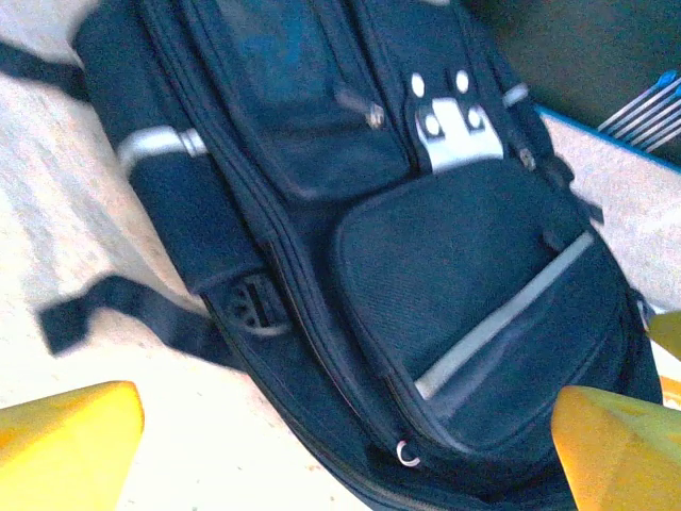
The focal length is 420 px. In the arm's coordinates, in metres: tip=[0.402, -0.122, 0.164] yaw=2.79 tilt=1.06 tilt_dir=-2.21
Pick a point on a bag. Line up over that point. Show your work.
Bag: pixel (348, 176)
Going straight down, the gripper lands at: (217, 451)
Offset right in the picture ≈ 0.040 m
Offset up in the picture ≈ 0.141 m
Picture right, in the arm's axes = (cos(yaw), sin(yaw)) = (cos(2.79), sin(2.79)) = (-0.939, 0.344)
Picture up, in the arm's axes = (-sin(yaw), cos(yaw)) = (-0.344, -0.939)
Move = offset right × picture right + offset up × picture up = 0.040 × (-0.939, 0.344) + 0.141 × (-0.344, -0.939) = (-0.086, -0.119) m
Target = tip + move = (0.402, -0.122) + (-0.086, -0.119) = (0.316, -0.241) m
Distance to move = √((-0.086)² + (-0.119)²) = 0.147 m
Lined up before moving (within 0.02 m)? 0.147 ≥ 0.02, so no
